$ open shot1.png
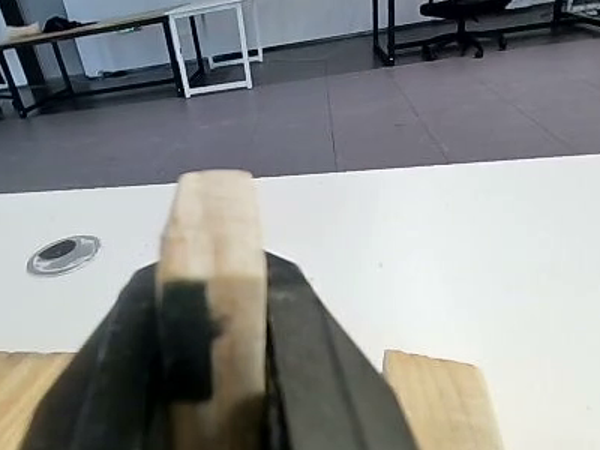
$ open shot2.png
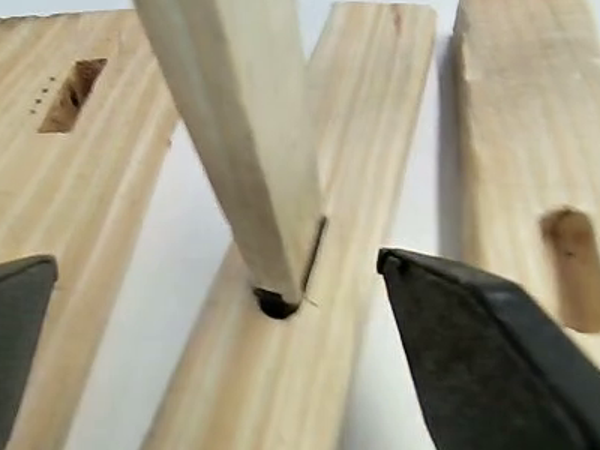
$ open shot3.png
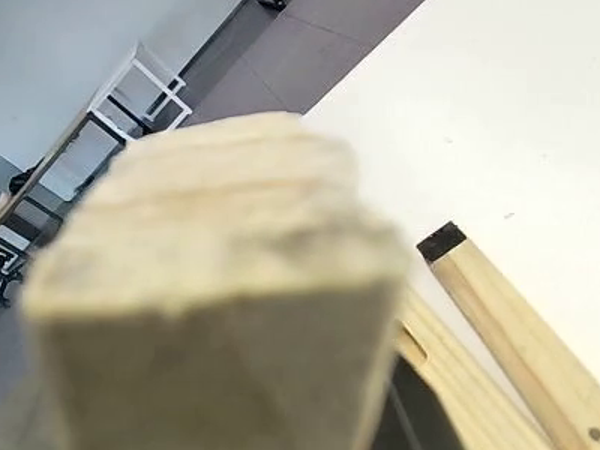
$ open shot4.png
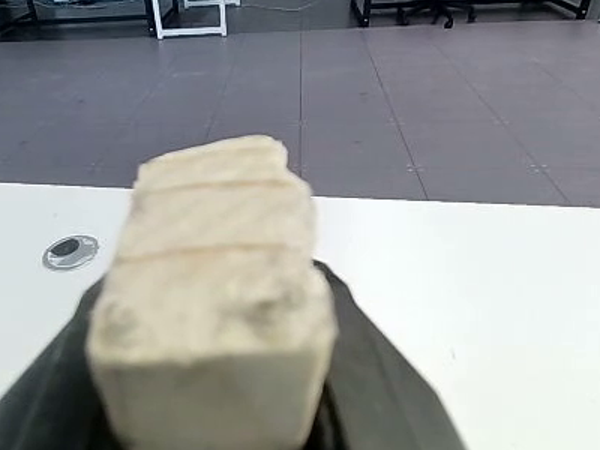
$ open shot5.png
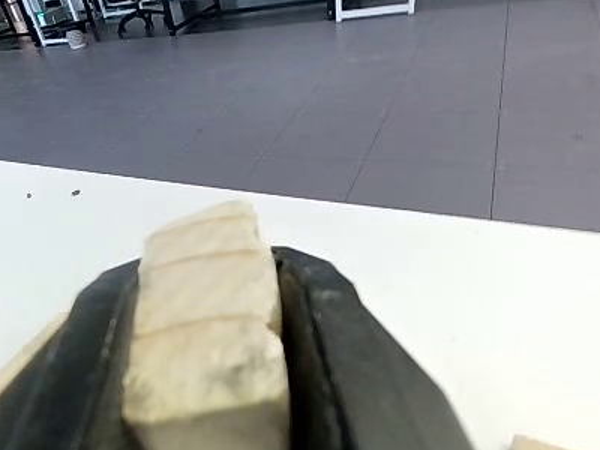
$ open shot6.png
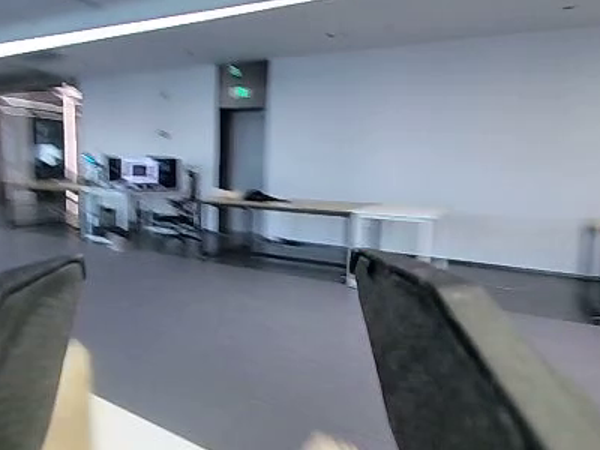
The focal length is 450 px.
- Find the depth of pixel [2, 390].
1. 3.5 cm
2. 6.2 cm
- 2
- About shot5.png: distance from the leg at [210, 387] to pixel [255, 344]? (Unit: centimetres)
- 0.8 cm.
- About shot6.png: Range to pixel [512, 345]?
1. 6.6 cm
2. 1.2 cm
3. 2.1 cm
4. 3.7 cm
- 1
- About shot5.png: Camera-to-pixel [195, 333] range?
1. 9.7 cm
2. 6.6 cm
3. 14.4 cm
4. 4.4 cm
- 2
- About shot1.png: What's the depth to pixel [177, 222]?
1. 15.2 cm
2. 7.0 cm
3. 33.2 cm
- 2
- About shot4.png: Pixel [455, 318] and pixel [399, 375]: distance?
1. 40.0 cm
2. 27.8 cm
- 2
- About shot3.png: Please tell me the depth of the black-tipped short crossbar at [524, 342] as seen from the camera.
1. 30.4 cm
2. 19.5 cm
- 2
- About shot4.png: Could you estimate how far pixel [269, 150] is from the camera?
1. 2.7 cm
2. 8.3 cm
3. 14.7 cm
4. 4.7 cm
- 2
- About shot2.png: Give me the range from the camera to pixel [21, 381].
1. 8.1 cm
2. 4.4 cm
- 1
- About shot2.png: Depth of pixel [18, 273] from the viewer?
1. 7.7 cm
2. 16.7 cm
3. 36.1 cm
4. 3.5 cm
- 1
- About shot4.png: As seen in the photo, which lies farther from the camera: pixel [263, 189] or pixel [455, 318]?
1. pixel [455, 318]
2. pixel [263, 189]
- 1
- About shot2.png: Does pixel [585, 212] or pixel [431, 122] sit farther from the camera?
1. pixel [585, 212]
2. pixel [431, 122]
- 2
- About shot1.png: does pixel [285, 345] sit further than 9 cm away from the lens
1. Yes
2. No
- 2
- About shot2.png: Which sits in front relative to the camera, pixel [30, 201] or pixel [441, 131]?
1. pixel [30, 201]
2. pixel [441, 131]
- 1
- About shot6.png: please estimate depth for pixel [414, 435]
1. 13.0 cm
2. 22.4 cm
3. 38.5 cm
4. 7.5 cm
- 4
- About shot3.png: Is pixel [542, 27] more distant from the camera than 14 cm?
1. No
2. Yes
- 2
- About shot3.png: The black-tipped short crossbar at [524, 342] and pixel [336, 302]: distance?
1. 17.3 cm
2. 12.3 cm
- 1
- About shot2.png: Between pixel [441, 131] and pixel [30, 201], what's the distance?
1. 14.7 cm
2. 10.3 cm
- 1
